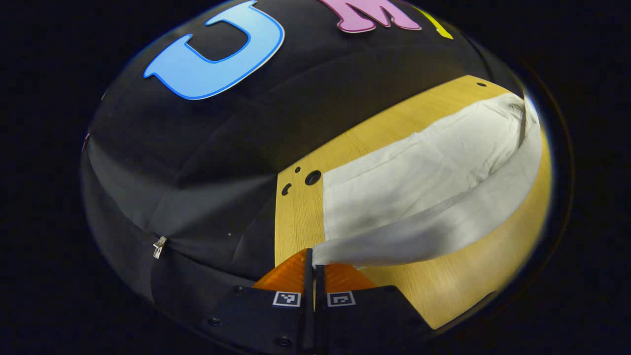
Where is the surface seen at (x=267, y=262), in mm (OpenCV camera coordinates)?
(-186, 360, 517)

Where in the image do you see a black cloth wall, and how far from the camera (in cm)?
(187, 162), 34.1 cm

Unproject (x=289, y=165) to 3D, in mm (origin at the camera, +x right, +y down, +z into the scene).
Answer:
(-89, -59, 538)

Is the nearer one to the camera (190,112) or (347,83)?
(190,112)

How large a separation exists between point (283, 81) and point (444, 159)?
1.236 ft

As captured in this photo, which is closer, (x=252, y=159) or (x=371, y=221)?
(x=371, y=221)

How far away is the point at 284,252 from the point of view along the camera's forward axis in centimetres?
30.4

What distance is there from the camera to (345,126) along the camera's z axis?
448mm

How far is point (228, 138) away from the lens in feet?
1.16

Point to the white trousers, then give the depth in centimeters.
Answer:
(419, 177), 23.2 centimeters

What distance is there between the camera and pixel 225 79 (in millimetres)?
215

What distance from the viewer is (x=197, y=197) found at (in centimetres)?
40.5

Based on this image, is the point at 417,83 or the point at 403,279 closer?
the point at 403,279

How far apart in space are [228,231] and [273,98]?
0.50m

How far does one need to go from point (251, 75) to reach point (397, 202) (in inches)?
15.69

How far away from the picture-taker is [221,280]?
357 mm

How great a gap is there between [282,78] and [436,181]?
381 mm

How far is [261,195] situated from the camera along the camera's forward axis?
0.54 meters

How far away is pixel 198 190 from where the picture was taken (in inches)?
16.02

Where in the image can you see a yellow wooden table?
(443, 291)
